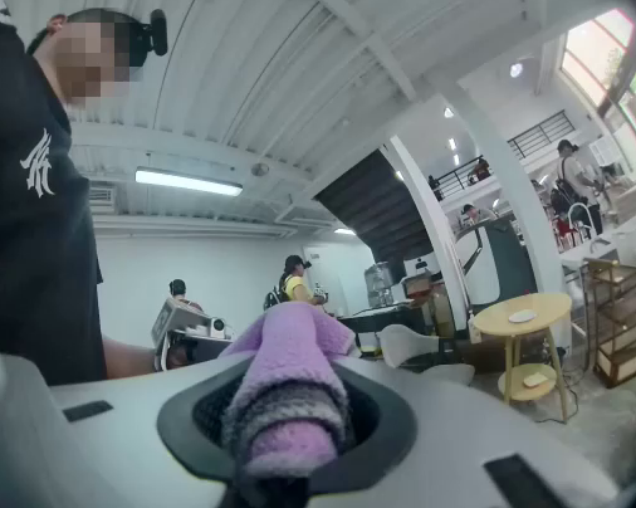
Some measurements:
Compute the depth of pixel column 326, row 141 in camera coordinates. 218.0 centimetres
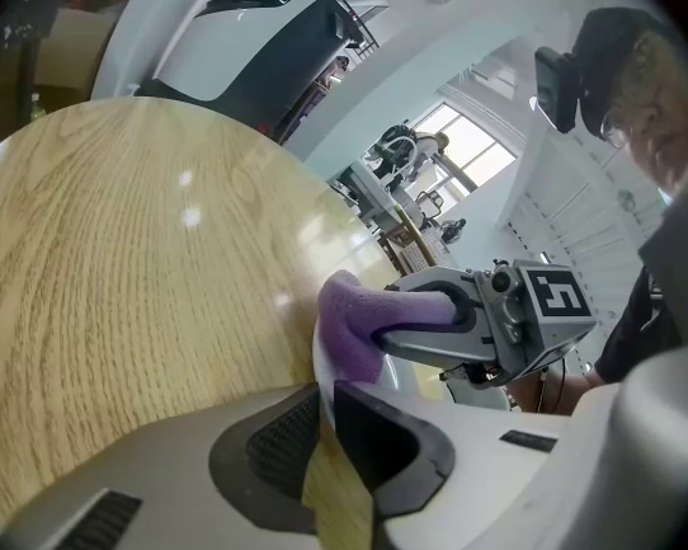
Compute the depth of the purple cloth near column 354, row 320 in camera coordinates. 13.0 centimetres
